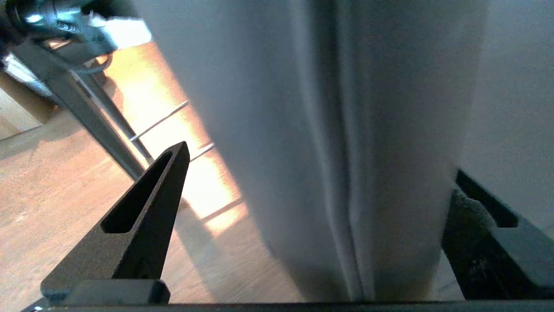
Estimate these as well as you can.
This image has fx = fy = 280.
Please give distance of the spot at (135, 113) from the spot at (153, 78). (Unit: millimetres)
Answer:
295 mm
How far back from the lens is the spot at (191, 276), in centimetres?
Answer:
74.2 cm
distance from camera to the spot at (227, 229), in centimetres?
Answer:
80.5 cm
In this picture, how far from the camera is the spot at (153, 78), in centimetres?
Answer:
153.3 cm
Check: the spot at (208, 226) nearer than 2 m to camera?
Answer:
Yes
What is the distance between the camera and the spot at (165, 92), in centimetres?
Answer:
139.6 cm
